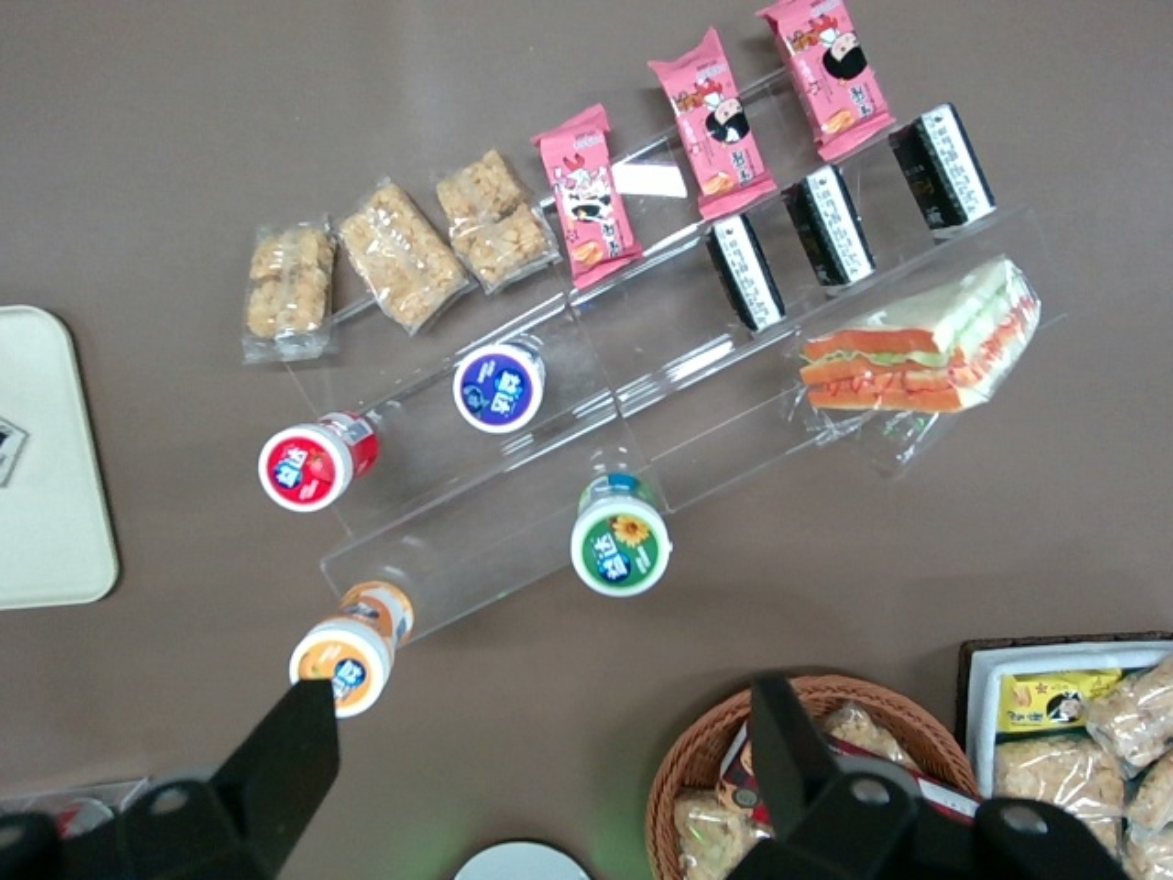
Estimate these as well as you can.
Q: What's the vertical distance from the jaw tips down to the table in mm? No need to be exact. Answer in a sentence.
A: The fingertips are 464 mm off the table.
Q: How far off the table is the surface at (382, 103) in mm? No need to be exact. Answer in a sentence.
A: Measured up from the table, the surface at (382, 103) is at 0 mm.
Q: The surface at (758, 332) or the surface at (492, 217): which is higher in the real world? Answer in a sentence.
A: The one that's higher is the surface at (758, 332).
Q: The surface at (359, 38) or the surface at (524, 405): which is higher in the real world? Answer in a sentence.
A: The one that's higher is the surface at (524, 405).
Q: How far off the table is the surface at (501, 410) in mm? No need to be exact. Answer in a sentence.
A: The surface at (501, 410) is 170 mm above the table.
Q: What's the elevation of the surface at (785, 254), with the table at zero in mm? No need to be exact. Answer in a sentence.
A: Measured up from the table, the surface at (785, 254) is at 17 mm.
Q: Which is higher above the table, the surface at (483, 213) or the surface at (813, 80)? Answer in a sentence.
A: The one that's higher is the surface at (813, 80).
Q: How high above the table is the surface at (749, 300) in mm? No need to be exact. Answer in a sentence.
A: The surface at (749, 300) is 144 mm above the table.
